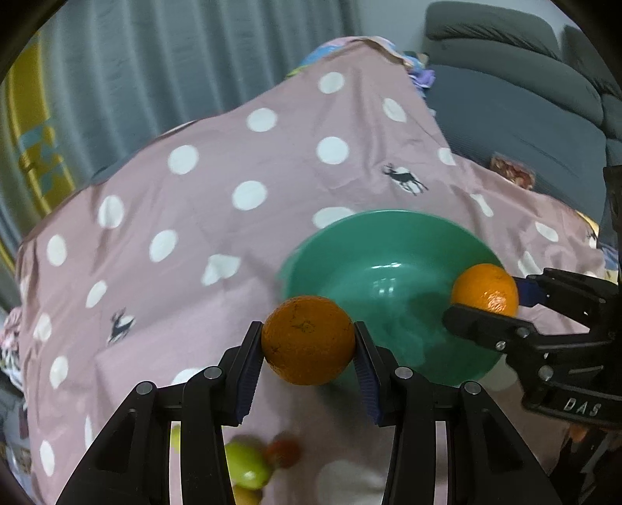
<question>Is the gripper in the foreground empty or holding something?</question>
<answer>It is holding a round orange fruit.</answer>
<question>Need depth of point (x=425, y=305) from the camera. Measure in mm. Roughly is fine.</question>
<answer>Approx. 247 mm</answer>
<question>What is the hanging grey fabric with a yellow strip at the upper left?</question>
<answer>A curtain</answer>
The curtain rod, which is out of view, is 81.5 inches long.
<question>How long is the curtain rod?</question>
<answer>The curtain rod is 81.5 inches long.</answer>
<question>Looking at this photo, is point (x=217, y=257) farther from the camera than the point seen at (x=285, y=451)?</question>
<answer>Yes</answer>
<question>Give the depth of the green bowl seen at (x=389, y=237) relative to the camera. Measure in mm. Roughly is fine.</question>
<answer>Approx. 267 mm</answer>
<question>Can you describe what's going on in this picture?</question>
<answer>A black gripper in the foreground holds a round orange fruit above a surface covered with a spotted cloth. A second black robot arm reaches in from the right with another orange fruit at a green bowl. More fruit-like items lie near the bottom, with a grey curtain and a dark cushioned seat behind.</answer>
